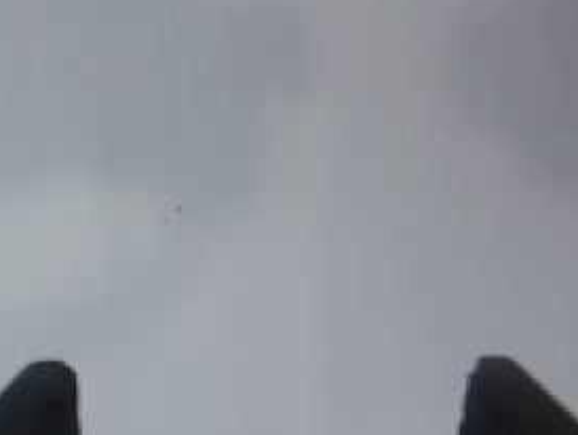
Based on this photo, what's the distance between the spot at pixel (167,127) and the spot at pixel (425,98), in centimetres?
~6.2 centimetres.
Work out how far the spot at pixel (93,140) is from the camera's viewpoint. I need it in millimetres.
~246 millimetres.
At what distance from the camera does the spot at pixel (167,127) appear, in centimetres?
~24.6 centimetres.
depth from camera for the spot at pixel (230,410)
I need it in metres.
~0.254 metres.
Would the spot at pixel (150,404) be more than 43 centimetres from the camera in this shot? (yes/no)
No.
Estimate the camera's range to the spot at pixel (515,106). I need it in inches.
~9.7 inches.
